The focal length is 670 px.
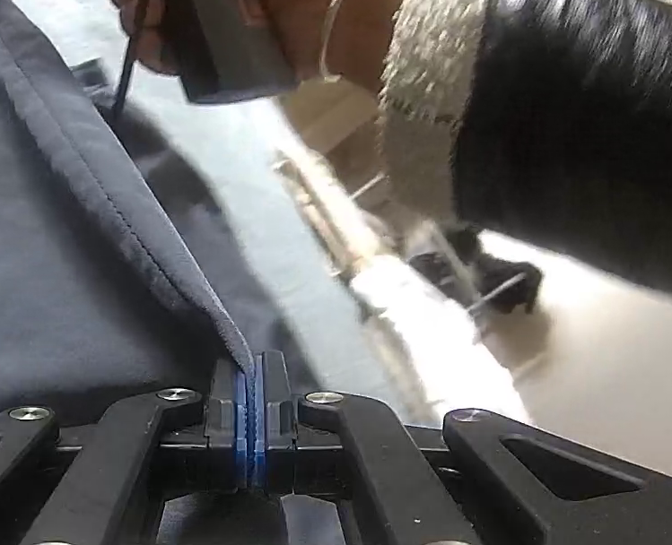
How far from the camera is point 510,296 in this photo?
165.7 cm

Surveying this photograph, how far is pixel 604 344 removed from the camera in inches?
68.72

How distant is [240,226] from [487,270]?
1.151m

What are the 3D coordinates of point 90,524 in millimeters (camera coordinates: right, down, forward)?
(-26, 28, 68)

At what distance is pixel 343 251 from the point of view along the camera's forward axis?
83.3 centimetres

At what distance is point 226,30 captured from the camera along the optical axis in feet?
0.715

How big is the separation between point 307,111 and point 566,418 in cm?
110.0

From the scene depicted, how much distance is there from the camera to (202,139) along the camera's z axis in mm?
686

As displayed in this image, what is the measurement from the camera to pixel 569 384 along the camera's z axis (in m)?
1.779

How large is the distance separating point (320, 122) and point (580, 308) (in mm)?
885

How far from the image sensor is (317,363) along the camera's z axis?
601 millimetres

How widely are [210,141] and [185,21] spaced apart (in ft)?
1.607

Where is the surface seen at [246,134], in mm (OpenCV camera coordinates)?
(-108, -167, 812)

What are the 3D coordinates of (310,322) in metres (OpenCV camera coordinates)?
(-0.023, 0.047, 0.647)

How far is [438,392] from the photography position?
750 mm

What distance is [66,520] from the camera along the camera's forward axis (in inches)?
2.68

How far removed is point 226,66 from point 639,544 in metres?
0.198
